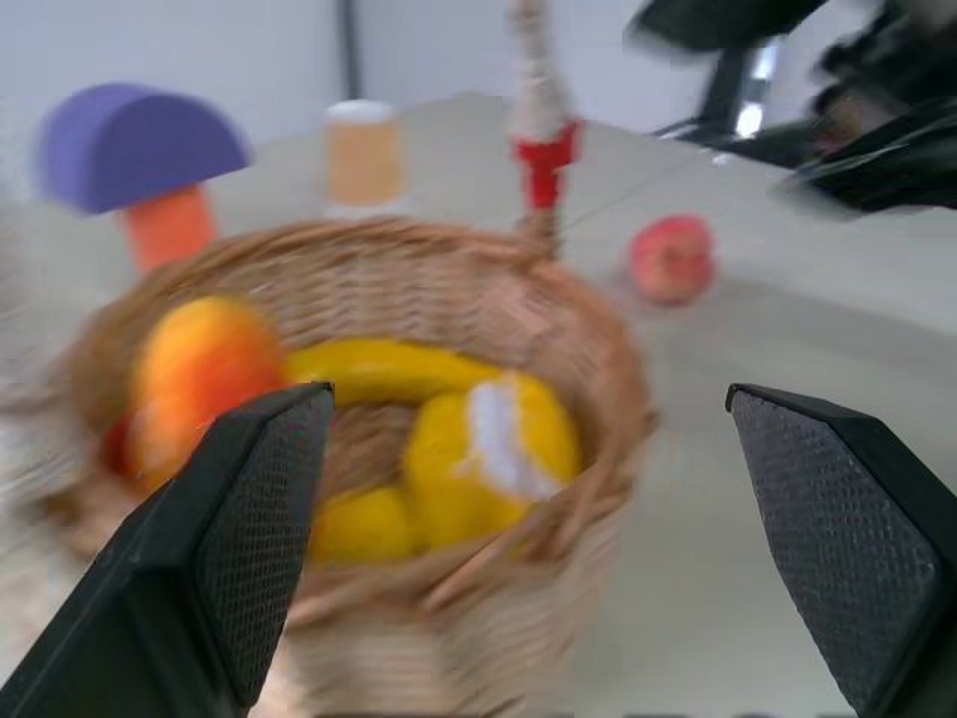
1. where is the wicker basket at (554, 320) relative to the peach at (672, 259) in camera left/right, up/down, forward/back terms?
0.096 metres left, 0.051 metres down, 0.139 metres back
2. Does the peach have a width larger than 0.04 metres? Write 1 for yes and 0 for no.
1
